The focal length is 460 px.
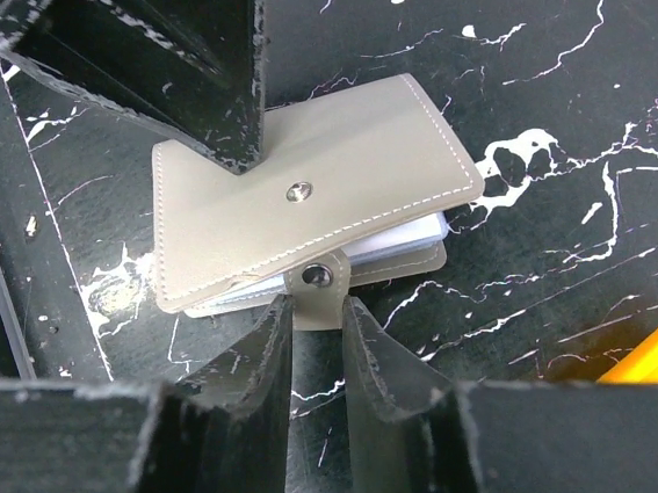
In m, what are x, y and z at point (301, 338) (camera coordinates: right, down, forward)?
(-0.011, 0.036, 0.177)

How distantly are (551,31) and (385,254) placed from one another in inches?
4.78

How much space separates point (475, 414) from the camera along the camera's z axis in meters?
0.038

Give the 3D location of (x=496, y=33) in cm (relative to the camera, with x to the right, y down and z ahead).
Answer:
(7.1, -9.1, 19.3)

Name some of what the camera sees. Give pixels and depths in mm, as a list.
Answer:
- card holder (331, 165): 148 mm

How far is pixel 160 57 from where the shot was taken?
11.5cm

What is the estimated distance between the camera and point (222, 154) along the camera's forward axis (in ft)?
0.476

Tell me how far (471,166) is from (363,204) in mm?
33

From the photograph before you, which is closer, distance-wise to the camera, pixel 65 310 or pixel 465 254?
pixel 465 254

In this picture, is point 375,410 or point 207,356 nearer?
point 375,410

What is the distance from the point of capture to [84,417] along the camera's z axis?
33 millimetres

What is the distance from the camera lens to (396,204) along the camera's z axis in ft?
0.433

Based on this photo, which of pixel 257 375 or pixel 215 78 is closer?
pixel 257 375

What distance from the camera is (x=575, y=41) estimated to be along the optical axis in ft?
0.622

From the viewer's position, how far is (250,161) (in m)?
0.151

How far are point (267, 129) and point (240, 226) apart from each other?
0.045 meters

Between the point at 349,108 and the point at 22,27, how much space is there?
0.330 ft

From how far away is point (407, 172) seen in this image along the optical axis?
0.452 ft
